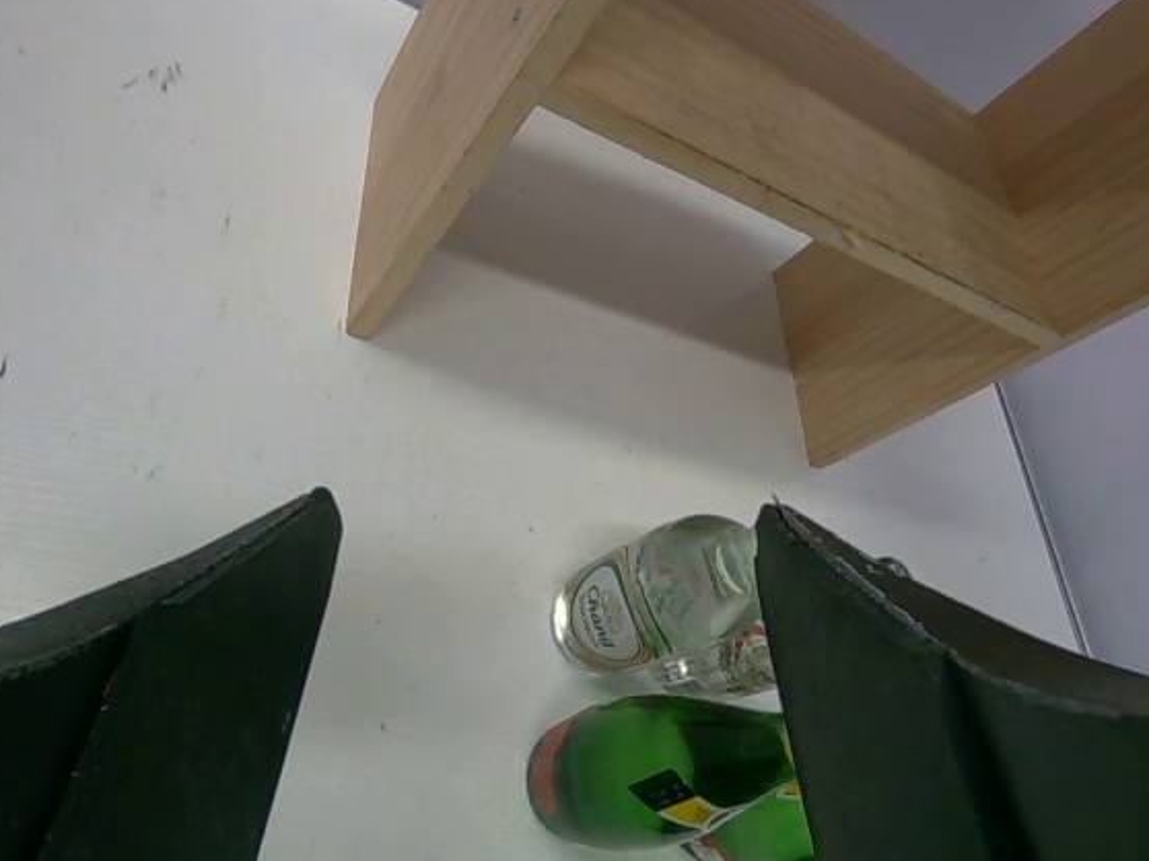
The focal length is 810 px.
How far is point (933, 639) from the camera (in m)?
0.084
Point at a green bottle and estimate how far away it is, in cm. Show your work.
Position in the image: (649, 771)
Endpoints: (660, 697), (660, 845)
Apparent size = 845 - 697 = 148 px
Physical size: about 6.3 cm
Depth = focal length * physical size / apparent size = 810 * 6.3 / 148 = 34.5 cm
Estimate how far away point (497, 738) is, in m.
0.417
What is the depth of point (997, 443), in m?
0.846
